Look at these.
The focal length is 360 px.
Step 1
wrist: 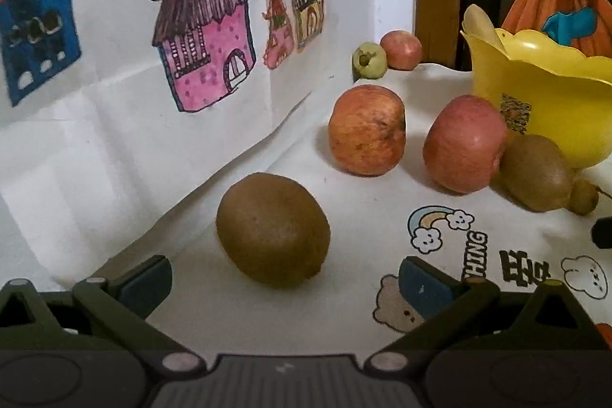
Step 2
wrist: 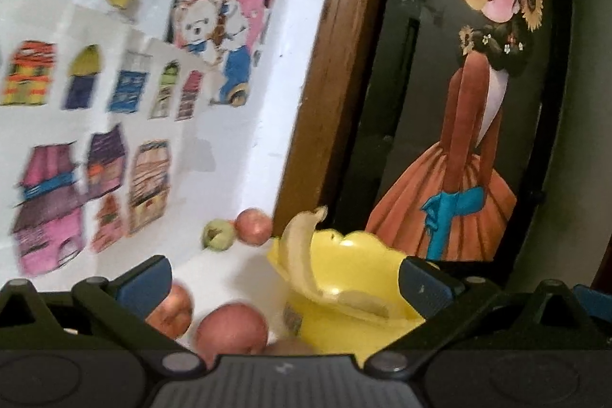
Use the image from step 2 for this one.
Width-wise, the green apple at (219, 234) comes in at 6 cm.
